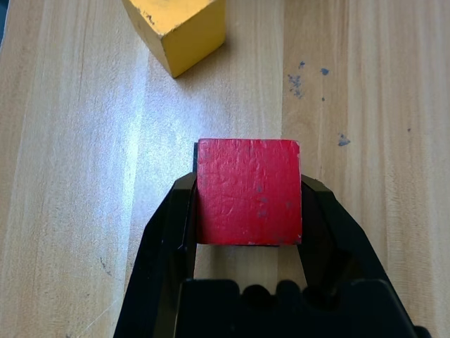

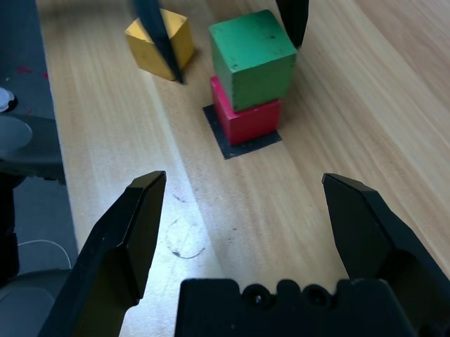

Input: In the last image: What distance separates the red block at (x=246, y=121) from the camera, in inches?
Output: 7.8 inches
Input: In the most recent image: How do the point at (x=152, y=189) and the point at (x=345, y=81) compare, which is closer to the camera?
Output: the point at (x=152, y=189)
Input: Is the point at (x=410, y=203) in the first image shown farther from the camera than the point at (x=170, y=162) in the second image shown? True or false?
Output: false
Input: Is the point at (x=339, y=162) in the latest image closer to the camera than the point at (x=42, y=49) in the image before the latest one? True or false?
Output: false
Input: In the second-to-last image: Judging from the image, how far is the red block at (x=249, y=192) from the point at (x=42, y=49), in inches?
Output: 6.3 inches
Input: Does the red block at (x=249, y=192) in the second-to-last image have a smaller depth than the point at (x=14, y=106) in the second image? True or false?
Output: true
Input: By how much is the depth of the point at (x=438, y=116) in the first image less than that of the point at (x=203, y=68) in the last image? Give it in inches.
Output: 3.9 inches
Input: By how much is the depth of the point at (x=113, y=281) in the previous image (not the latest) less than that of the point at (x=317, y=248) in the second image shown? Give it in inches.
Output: 1.7 inches
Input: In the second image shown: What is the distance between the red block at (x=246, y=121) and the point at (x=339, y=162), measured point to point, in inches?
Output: 3.2 inches
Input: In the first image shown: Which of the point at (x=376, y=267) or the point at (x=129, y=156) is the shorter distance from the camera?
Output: the point at (x=376, y=267)
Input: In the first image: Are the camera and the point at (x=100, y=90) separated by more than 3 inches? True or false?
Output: true
